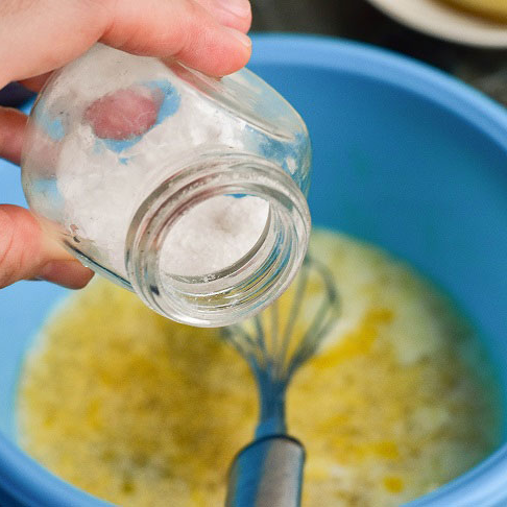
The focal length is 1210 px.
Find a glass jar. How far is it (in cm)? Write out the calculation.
Position in the image: (171, 183)
Edge pixels: (40, 95), (300, 264)
Span in pixels = sqrt((300 - 40)**2 + (264 - 95)**2) = 310 px
True span ~ 7.0 cm
Depth = focal length * true span / span in pixels = 1210 * 7.0 / 310 = 27.3 cm
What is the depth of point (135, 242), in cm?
25.7
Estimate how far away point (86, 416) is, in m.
0.37
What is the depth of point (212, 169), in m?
0.26
